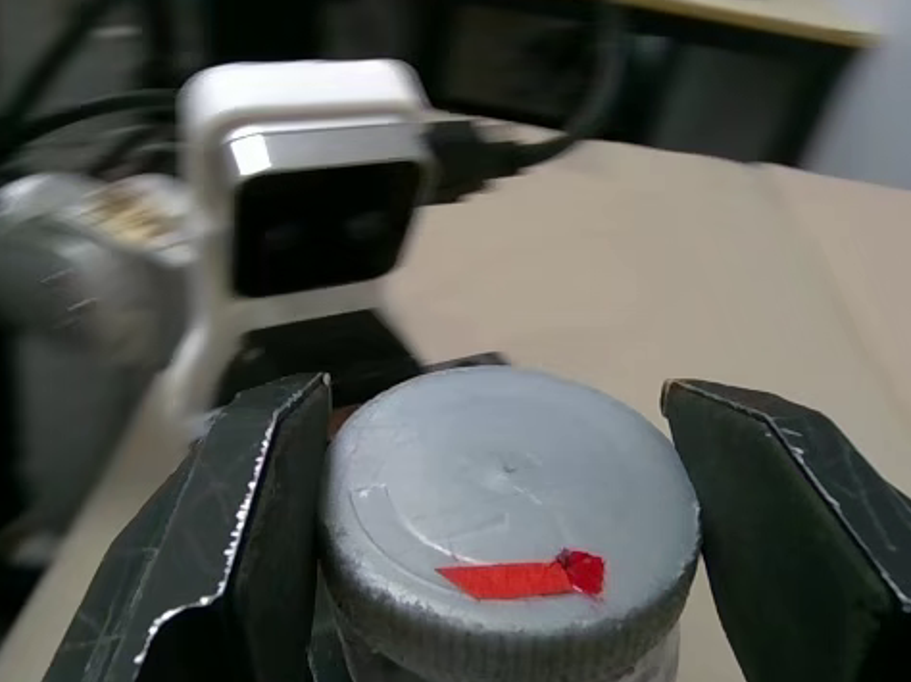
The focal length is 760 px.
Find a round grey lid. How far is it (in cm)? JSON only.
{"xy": [473, 463], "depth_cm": 9.1}
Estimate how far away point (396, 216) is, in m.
0.16
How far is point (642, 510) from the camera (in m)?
0.09
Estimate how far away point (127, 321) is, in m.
0.25
